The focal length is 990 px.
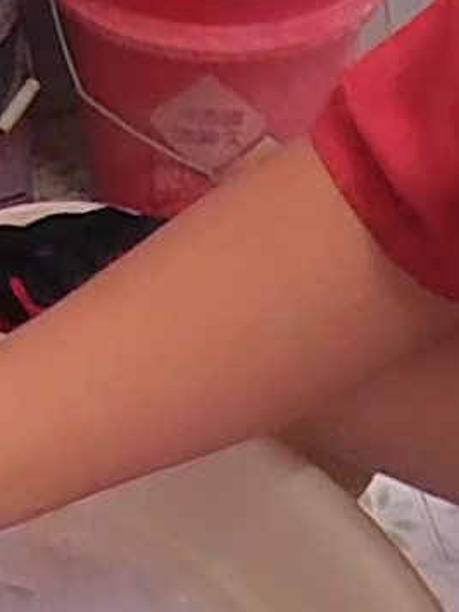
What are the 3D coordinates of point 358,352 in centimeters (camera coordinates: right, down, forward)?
(4.4, 1.6, 34.4)

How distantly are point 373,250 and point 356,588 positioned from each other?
5.49 inches

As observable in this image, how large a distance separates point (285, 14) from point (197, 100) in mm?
117

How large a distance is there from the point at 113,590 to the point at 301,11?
0.56 meters

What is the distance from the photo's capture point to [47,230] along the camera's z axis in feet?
3.01

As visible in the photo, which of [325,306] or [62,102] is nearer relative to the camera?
[325,306]

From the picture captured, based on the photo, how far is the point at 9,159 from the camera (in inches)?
39.30

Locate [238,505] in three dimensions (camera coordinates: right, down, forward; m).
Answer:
(0.004, 0.088, 0.435)

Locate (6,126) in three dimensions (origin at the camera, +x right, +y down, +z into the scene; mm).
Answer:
(-219, -175, 968)

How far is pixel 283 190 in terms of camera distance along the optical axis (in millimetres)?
338

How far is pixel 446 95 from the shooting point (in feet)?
0.95

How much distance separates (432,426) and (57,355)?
17.6 centimetres

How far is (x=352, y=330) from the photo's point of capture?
0.34 metres

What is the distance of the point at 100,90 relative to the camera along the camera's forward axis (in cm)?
96.4

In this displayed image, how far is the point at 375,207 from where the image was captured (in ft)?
1.08

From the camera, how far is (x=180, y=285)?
0.32 metres

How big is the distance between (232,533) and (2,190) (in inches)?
25.88

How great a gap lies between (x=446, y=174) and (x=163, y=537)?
0.827ft

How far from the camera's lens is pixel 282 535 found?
0.41 meters
